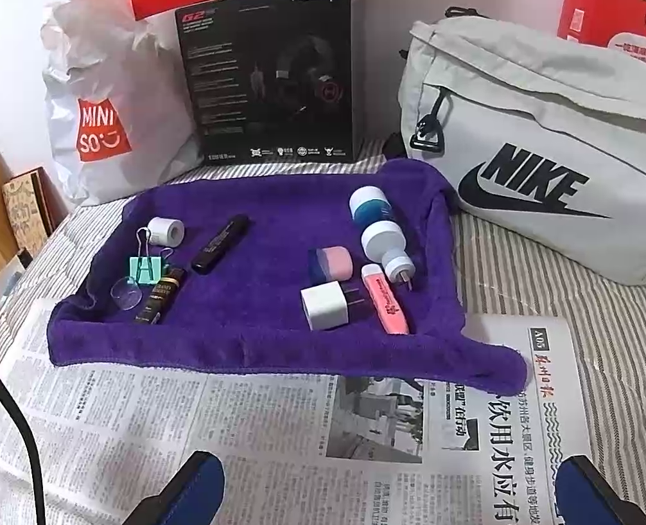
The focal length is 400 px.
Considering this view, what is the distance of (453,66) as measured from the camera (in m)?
0.335

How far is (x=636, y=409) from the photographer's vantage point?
207mm

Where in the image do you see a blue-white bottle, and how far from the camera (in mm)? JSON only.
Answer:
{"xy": [370, 204], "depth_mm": 350}

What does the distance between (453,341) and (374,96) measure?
1.300 ft

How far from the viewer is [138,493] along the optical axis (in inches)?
8.31

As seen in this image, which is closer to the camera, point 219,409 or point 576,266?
point 219,409

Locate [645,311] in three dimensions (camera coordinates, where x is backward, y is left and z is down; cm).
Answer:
(-27.6, -29.5, 3.1)

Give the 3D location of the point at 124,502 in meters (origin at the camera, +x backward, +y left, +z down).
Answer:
(-0.206, 0.143, 0.148)

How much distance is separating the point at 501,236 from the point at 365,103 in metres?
0.277

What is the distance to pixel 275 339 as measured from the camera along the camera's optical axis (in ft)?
0.830

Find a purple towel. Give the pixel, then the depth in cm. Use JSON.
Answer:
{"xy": [268, 344], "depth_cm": 25.6}

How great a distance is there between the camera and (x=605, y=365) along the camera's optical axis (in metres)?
0.240

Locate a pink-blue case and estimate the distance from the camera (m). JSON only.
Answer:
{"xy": [330, 263], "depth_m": 0.321}

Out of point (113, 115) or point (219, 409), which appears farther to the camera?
point (113, 115)

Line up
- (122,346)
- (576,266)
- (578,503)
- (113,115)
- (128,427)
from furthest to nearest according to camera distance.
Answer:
(113,115) > (576,266) > (122,346) > (128,427) > (578,503)

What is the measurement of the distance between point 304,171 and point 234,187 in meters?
0.106

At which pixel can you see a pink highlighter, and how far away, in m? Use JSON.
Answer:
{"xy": [385, 307], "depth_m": 0.287}

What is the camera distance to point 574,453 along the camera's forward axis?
0.193 m

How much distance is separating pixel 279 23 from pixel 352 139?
0.568 feet

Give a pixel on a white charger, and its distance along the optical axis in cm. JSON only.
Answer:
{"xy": [324, 305], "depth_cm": 27.8}

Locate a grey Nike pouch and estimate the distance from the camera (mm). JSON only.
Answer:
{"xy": [576, 151], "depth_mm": 281}

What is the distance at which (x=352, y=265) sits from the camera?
1.123 ft

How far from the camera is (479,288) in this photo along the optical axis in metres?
0.314
